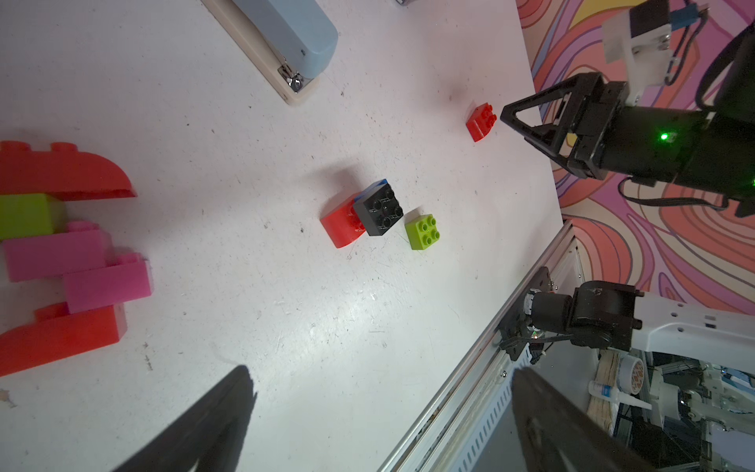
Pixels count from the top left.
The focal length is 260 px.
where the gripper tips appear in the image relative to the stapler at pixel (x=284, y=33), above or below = below
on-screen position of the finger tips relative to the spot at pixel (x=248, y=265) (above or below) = below
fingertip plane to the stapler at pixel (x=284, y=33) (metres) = 0.161
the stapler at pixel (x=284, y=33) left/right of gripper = left
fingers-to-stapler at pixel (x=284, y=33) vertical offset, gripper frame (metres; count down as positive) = -0.121
